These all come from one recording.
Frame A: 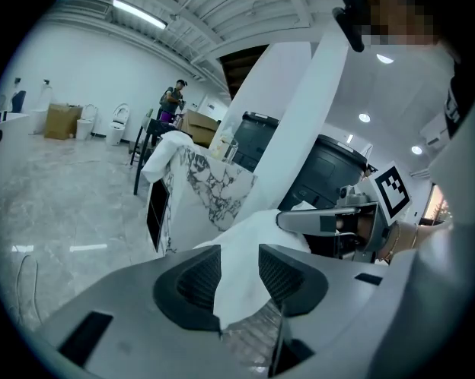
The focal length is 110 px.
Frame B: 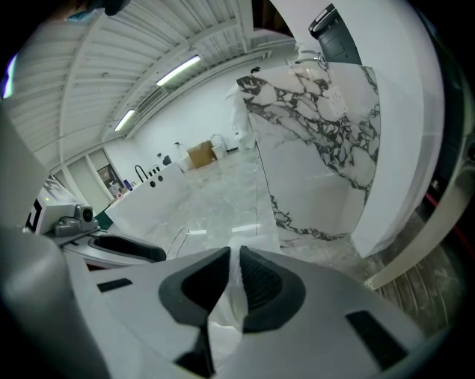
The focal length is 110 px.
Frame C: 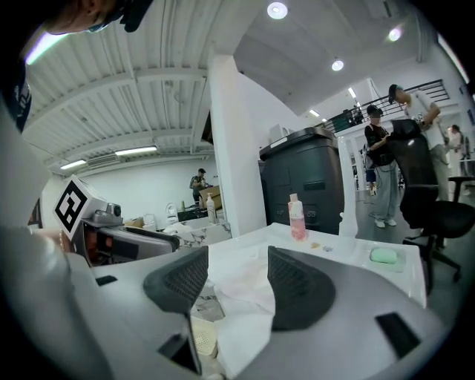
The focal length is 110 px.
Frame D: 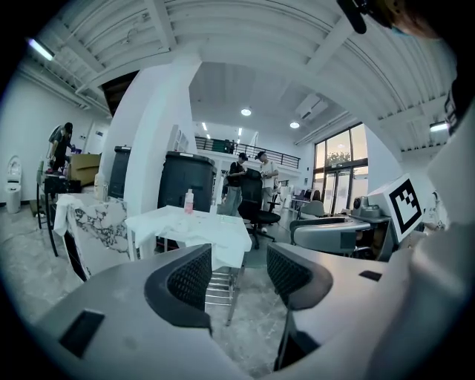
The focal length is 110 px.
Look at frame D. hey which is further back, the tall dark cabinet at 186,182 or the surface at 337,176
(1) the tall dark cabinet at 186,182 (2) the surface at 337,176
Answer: 2
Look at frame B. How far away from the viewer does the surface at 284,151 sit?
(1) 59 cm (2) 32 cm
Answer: 2
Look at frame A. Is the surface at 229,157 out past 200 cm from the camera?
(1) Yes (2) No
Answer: 2
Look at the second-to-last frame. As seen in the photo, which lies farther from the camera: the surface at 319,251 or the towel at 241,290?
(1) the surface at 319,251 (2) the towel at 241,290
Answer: 1
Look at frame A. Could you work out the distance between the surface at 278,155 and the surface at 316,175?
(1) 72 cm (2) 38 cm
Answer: 2
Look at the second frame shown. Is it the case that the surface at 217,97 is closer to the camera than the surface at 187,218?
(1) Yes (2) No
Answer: 2
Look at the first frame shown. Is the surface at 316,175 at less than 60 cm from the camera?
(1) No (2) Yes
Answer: 1
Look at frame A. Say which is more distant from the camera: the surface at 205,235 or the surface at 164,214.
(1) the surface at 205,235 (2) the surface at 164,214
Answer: 1
